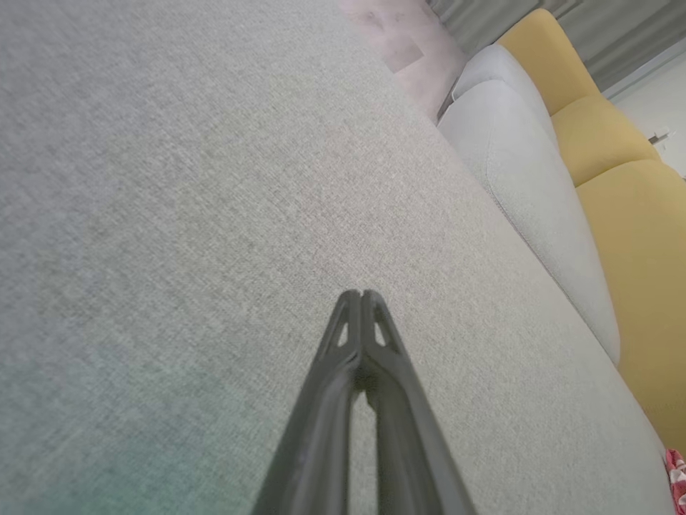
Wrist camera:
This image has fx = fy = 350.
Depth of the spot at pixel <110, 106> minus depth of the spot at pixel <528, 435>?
about -7.9 cm
